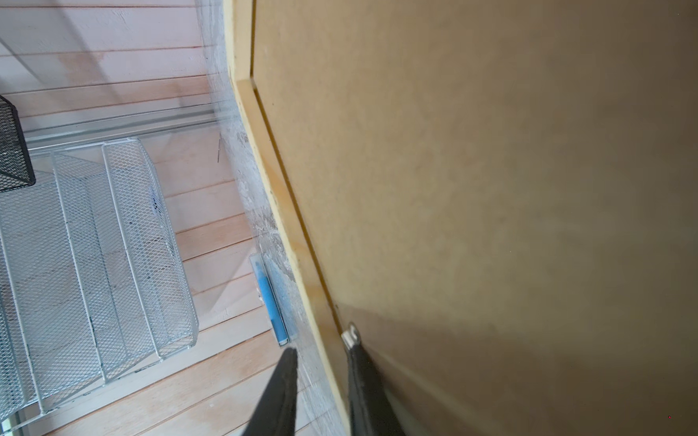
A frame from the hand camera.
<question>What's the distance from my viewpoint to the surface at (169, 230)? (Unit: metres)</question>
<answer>about 0.440m</answer>
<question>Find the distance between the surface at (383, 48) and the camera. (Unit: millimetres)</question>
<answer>about 46mm</answer>
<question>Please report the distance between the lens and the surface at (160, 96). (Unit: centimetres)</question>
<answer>about 45.2cm</answer>
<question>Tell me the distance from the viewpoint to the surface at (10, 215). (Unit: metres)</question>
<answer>about 0.376m</answer>
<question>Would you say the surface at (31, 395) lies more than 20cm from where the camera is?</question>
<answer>yes</answer>
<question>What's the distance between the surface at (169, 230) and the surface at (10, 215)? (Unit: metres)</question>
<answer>about 0.246m</answer>
